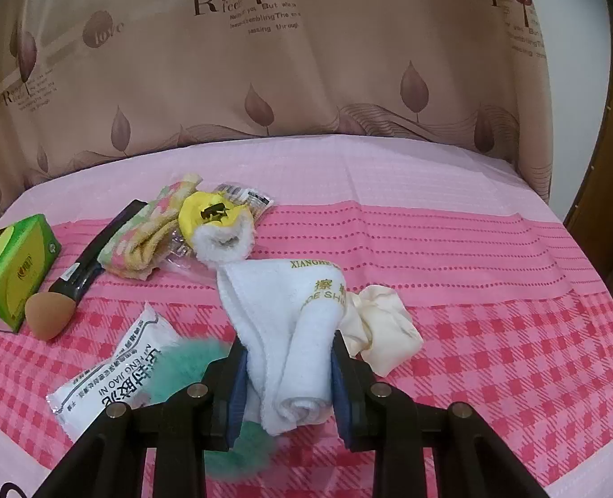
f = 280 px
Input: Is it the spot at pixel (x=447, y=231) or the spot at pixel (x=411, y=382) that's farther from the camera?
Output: The spot at pixel (x=447, y=231)
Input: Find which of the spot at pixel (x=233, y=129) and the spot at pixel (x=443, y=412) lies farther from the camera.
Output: The spot at pixel (x=233, y=129)
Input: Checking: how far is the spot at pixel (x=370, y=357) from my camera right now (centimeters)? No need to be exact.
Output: 13 cm
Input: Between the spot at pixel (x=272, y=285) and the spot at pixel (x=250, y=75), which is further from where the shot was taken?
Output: The spot at pixel (x=250, y=75)
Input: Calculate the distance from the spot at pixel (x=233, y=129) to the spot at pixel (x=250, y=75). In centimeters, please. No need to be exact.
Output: 10 cm
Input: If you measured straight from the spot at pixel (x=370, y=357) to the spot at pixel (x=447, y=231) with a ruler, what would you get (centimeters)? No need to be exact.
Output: 18 cm
